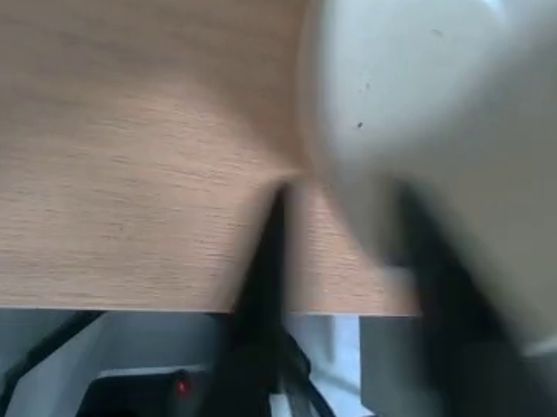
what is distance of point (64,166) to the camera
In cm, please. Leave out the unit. 12.9
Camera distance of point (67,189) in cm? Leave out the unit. 13.0
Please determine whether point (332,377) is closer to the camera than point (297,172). No.
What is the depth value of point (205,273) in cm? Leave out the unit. 15.1
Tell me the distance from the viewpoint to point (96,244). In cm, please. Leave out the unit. 13.6
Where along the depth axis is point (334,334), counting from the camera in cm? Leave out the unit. 106.0
